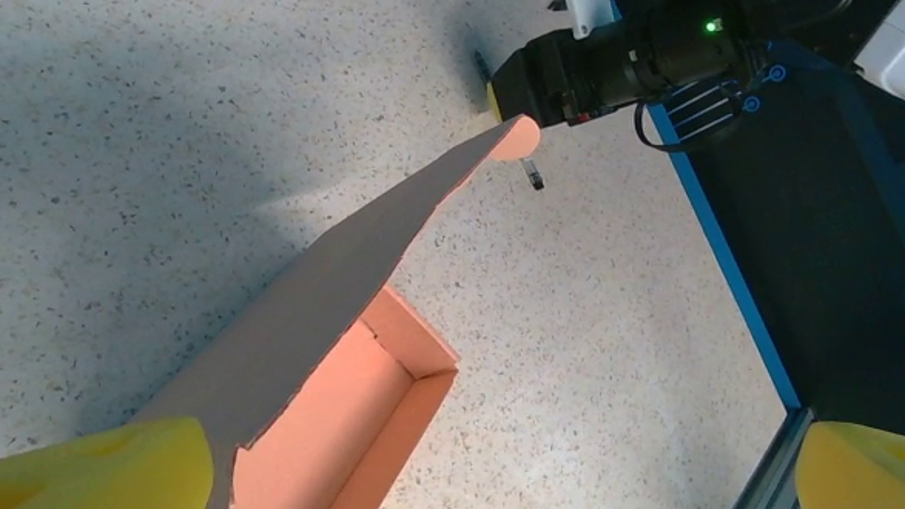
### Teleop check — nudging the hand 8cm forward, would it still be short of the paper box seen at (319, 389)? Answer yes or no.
Yes.

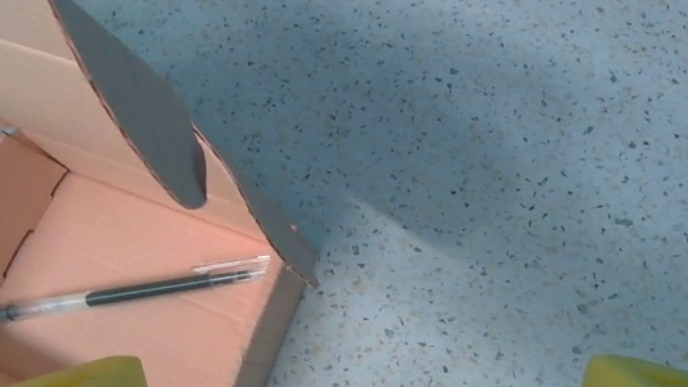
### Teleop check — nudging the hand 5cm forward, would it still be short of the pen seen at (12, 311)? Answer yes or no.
Yes.

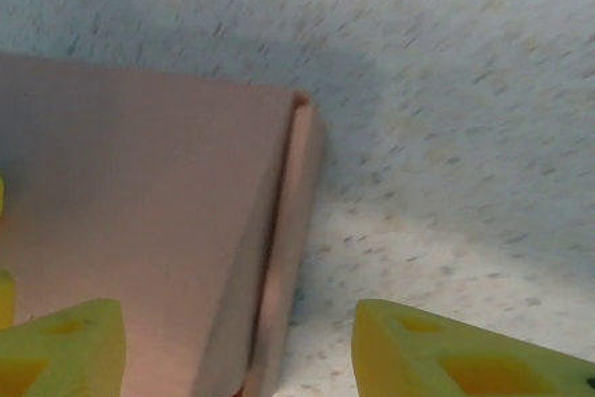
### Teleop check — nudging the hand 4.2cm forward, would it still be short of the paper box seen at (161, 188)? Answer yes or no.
Yes.

